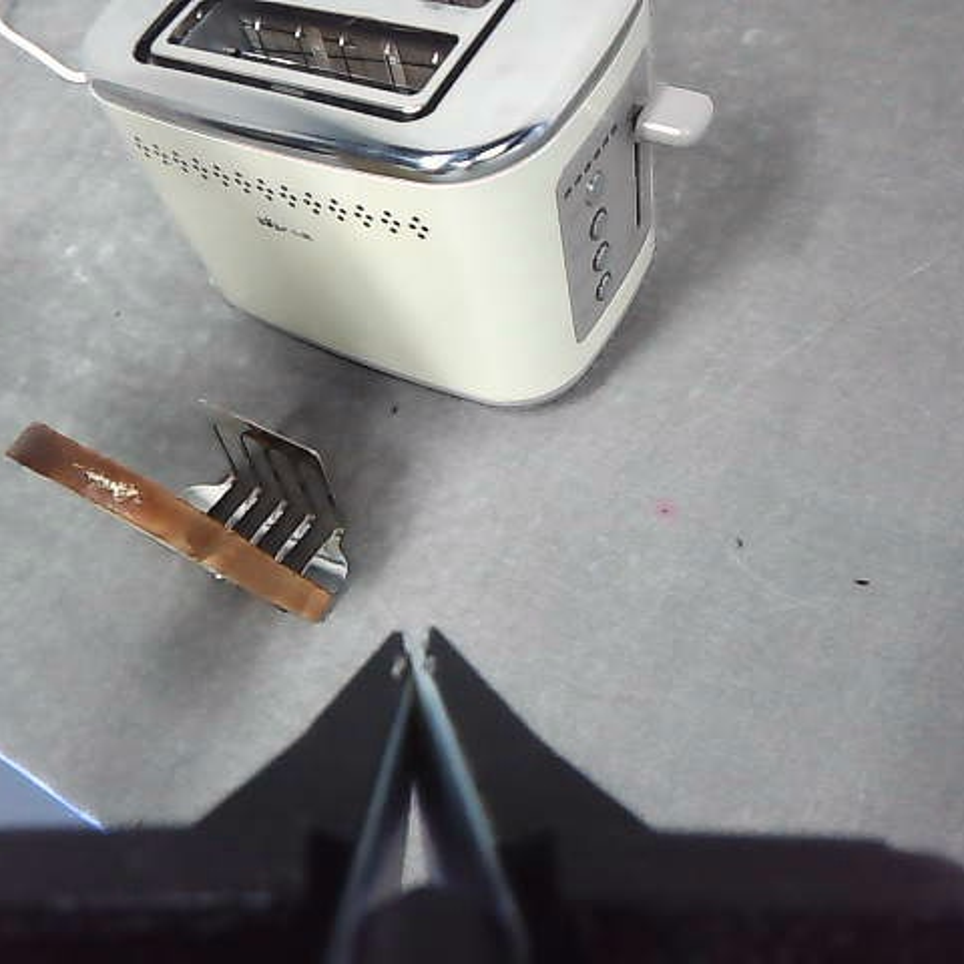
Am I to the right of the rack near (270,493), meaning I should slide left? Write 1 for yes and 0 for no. 1
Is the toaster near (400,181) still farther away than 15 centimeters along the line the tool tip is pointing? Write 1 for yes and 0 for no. 1
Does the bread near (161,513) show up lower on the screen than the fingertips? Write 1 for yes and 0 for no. 0
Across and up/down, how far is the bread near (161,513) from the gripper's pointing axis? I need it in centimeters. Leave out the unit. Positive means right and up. [-9.6, -6.3]
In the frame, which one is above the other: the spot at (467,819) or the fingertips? the fingertips
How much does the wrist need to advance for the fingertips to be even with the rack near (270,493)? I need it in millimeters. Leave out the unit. 343
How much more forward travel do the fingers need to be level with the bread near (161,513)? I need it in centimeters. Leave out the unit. 20.9
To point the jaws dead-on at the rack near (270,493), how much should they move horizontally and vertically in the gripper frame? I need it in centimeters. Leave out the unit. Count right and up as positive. [-7.8, -10.9]
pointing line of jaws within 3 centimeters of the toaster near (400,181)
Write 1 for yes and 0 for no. 0
